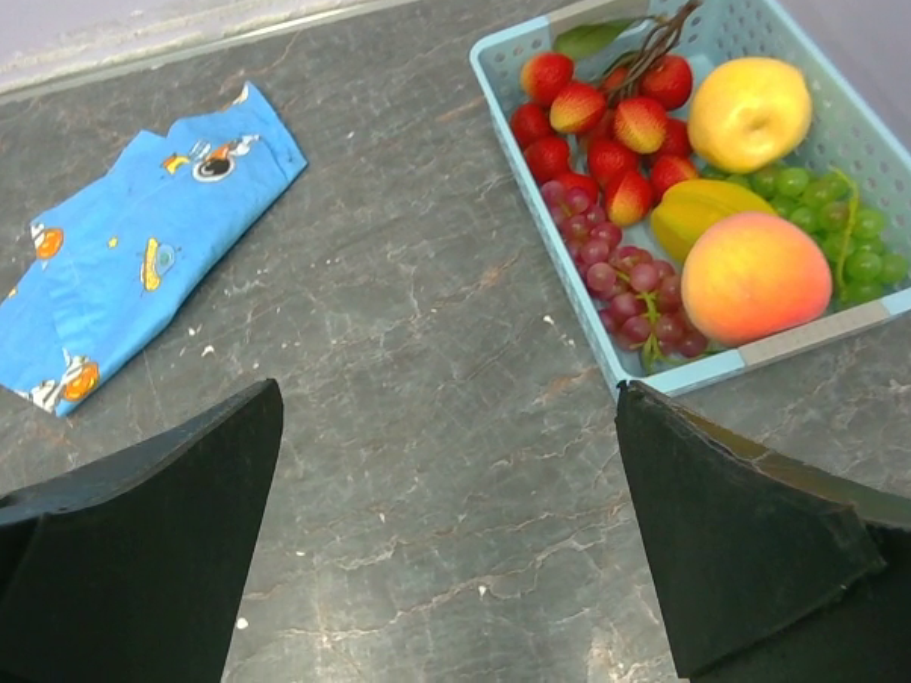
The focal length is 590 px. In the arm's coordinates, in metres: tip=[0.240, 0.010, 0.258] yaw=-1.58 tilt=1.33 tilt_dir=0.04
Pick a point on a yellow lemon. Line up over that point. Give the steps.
Yellow lemon: pixel (751, 111)
Where the gripper would land: (527, 511)
Offset right in the image ≈ 0.159 m
Offset up in the image ≈ 0.224 m
Image right, in the arm's axes = (cos(yaw), sin(yaw)) = (cos(-1.58), sin(-1.58)) = (-0.009, -1.000)
Image up, in the arm's axes = (-sin(yaw), cos(yaw)) = (1.000, -0.009)
Move = offset right × image right + offset up × image up = 0.159 × (-0.009, -1.000) + 0.224 × (1.000, -0.009) = (0.223, -0.161) m
Goal = tip + move = (0.240, 0.010) + (0.223, -0.161) = (0.463, -0.151) m
Length of the move = √(0.223² + (-0.161)²) = 0.275 m
Lined up before moving (within 0.02 m)? 0.275 ≥ 0.02, so no
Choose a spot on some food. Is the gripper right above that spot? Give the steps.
Food: pixel (758, 282)
Where the gripper would land: (527, 511)
Offset right in the image ≈ 0.134 m
Offset up in the image ≈ 0.098 m
Image right, in the arm's axes = (cos(yaw), sin(yaw)) = (cos(-1.58), sin(-1.58)) = (-0.009, -1.000)
Image up, in the arm's axes = (-sin(yaw), cos(yaw)) = (1.000, -0.009)
Move = offset right × image right + offset up × image up = 0.134 × (-0.009, -1.000) + 0.098 × (1.000, -0.009) = (0.097, -0.135) m
Goal = tip + move = (0.240, 0.010) + (0.097, -0.135) = (0.337, -0.125) m
Length of the move = √(0.097² + (-0.135)²) = 0.166 m
Lined up (within 0.02 m)? 0.166 ≥ 0.02, so no
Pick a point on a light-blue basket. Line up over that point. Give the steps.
Light-blue basket: pixel (742, 20)
Where the gripper would land: (527, 511)
Offset right in the image ≈ 0.184 m
Offset up in the image ≈ 0.340 m
Image right, in the arm's axes = (cos(yaw), sin(yaw)) = (cos(-1.58), sin(-1.58)) = (-0.009, -1.000)
Image up, in the arm's axes = (-sin(yaw), cos(yaw)) = (1.000, -0.009)
Move = offset right × image right + offset up × image up = 0.184 × (-0.009, -1.000) + 0.340 × (1.000, -0.009) = (0.338, -0.187) m
Goal = tip + move = (0.240, 0.010) + (0.338, -0.187) = (0.578, -0.177) m
Length of the move = √(0.338² + (-0.187)²) = 0.386 m
Lined up before moving (within 0.02 m)? 0.386 ≥ 0.02, so no
